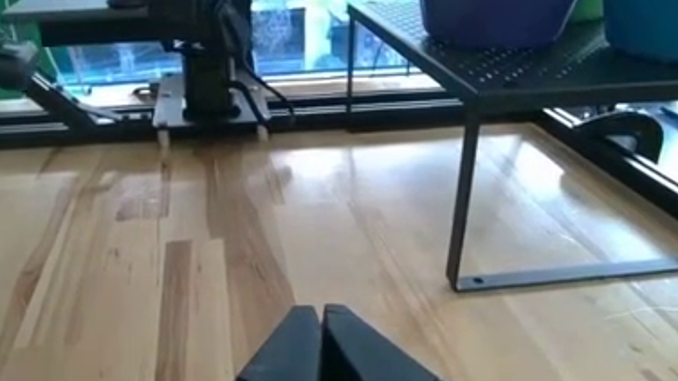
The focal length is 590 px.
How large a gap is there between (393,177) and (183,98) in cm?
27.6

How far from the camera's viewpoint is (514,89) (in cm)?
34.7

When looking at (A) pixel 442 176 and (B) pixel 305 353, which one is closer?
(B) pixel 305 353

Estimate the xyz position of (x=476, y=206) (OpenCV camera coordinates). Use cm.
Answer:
(11.3, 1.5, 51.0)

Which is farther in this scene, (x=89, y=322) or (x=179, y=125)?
(x=179, y=125)

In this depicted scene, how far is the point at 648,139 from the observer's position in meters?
0.601

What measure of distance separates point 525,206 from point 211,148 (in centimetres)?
31.2

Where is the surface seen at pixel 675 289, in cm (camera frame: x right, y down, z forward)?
(22.0, 6.7, 41.1)

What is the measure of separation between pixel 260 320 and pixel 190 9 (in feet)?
1.120

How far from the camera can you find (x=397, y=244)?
1.480ft

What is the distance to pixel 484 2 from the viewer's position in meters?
0.417

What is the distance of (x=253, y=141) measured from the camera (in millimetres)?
632

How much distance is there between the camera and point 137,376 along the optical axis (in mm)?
311

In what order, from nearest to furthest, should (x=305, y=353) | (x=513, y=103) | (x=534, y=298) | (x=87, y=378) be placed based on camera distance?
(x=305, y=353), (x=87, y=378), (x=513, y=103), (x=534, y=298)

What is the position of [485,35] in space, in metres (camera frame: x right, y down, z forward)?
(0.099, -0.107, 0.429)

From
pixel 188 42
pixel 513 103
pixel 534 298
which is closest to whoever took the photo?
pixel 513 103

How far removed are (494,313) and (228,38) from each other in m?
0.393

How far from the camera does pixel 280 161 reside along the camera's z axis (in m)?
0.588

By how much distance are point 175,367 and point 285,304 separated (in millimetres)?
87

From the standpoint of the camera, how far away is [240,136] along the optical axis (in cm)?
64.5

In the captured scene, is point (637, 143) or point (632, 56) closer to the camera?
point (632, 56)

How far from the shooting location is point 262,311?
1.213 feet

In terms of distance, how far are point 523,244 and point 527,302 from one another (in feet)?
0.247
